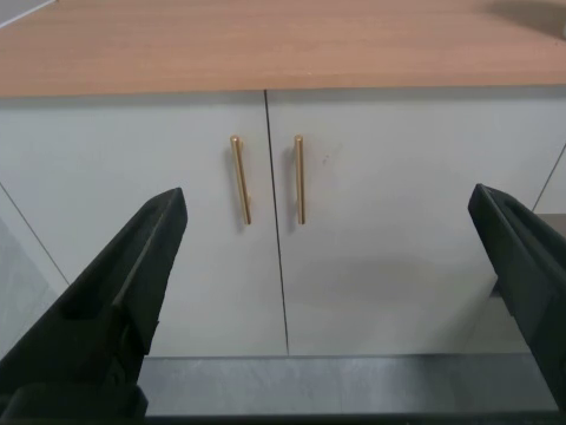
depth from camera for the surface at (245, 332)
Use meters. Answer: 0.774 meters
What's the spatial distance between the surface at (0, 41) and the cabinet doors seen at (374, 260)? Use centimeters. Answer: 60.5 centimeters
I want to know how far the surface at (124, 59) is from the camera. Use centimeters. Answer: 44.2 centimeters
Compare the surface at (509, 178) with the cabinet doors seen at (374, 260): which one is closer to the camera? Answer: the surface at (509, 178)
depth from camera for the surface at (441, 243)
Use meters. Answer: 0.595 meters
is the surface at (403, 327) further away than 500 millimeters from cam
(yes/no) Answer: yes
